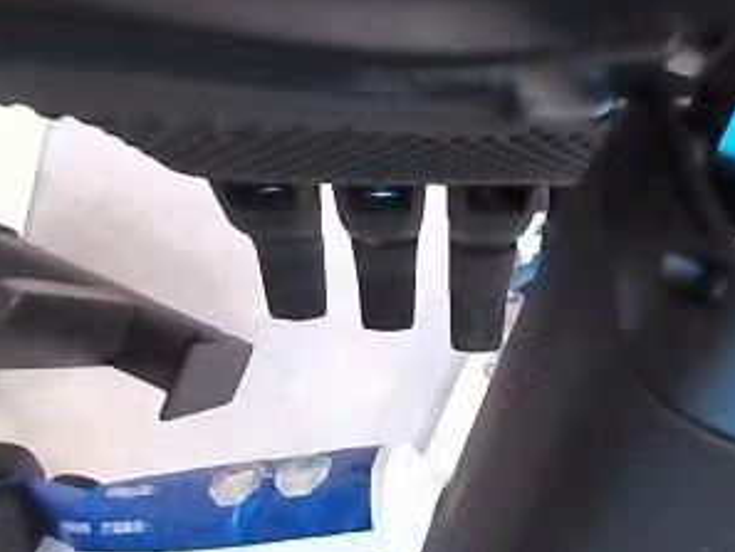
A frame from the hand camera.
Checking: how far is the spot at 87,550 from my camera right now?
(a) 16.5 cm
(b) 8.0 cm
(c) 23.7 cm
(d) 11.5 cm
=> (a)
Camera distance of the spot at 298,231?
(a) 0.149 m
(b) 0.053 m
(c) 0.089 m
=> (a)
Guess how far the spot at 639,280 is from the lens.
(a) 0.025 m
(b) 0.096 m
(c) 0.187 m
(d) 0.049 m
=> (d)
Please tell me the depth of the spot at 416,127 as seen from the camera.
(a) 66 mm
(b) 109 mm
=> (a)
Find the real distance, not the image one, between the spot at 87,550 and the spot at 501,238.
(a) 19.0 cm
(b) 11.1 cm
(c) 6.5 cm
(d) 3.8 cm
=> (b)
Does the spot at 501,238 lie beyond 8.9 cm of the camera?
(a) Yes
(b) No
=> (a)
